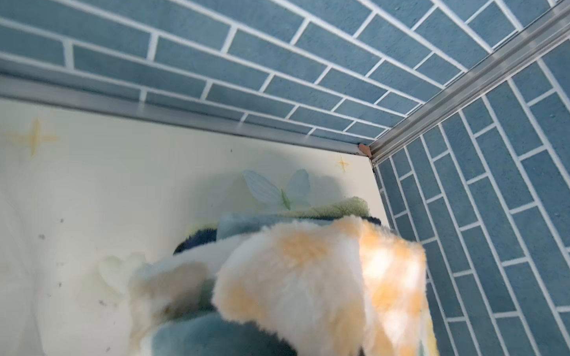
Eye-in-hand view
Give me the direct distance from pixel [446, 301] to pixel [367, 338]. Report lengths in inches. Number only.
18.2
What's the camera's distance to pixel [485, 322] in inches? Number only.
15.2
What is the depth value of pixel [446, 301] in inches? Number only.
17.4
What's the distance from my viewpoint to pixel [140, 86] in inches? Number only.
12.5
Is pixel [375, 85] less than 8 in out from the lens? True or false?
false
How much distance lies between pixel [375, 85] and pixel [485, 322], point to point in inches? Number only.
15.3
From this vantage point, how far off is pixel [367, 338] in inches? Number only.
3.5
